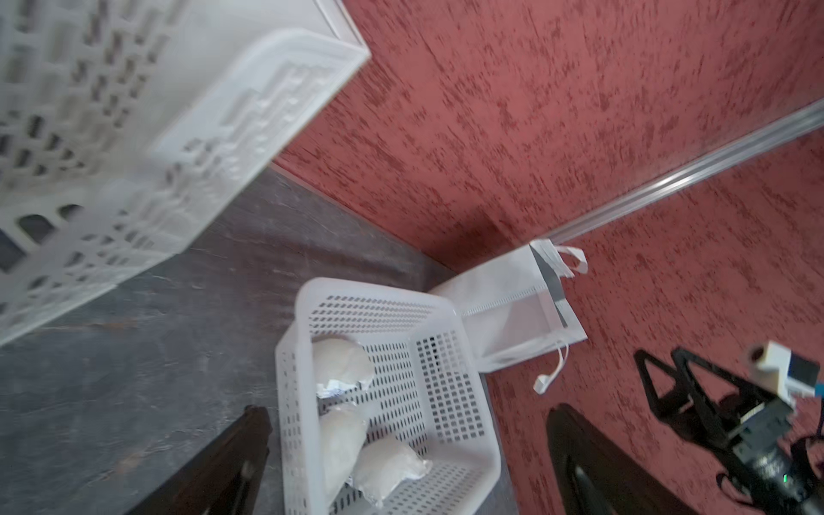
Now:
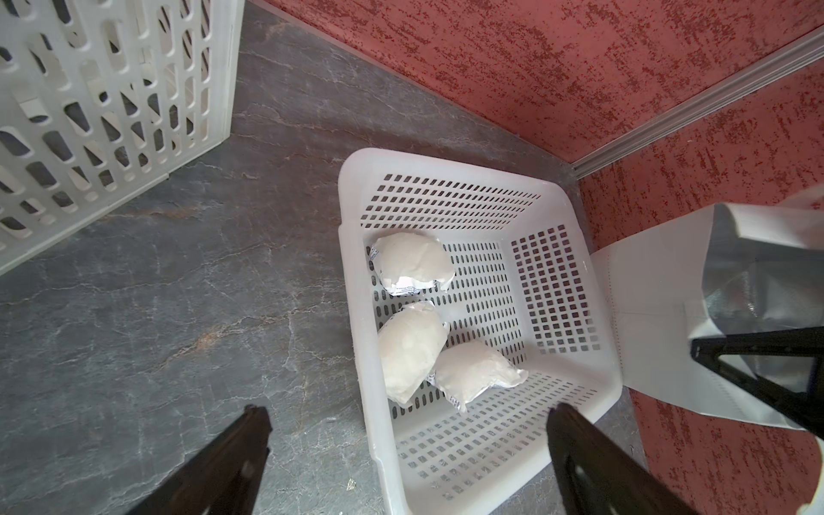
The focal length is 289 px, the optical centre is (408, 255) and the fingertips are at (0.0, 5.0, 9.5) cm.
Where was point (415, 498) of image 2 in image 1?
out of view
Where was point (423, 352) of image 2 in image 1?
[346, 452]
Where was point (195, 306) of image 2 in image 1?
[121, 424]
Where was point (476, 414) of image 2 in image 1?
[389, 510]
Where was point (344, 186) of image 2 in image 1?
[300, 309]
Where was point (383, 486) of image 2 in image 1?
out of view
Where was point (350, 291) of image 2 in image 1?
[301, 404]
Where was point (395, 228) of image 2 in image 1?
[325, 334]
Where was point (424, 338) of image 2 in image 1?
[347, 438]
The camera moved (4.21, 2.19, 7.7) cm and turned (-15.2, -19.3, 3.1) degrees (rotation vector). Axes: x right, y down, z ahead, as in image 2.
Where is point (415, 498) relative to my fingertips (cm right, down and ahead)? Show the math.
In image 1: out of view, so can't triangulate
Estimated depth ≈ 20.0 cm
Right of the camera ≈ 0.5 cm
Down from the camera ≈ 15.7 cm
From the fingertips = (right, down, depth) - fingertips = (0.5, 15.7, 20.0) - (0.0, 5.0, 9.5) = (0.5, 10.7, 10.5) cm
Is that point where the fingertips would close? no
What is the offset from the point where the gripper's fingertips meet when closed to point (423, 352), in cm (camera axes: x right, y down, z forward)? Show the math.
In image 1: (346, 452)
Lens distortion: small
Corrected for the turn = (346, 452) rotated by (15.2, 19.3, -3.1) degrees = (454, 354)
Shift in x = 454 - 423 = 31 px
Pixels from centre = 454 - 408 = 46 px
Depth = (focal length × move right - pixels from centre × move ahead) / shift = (289 × 4.21 - 46 × 7.7) / 31 = (1216.69 - 354.2) / 31 = 862.49 / 31 = 27.8 cm
Right of the camera ≈ 1.4 cm
Down from the camera ≈ 8.8 cm
From the fingertips = (right, down, depth) - fingertips = (1.4, 8.8, 27.8) - (0.0, 5.0, 9.5) = (1.4, 3.8, 18.3) cm
Is that point where the fingertips would close? no
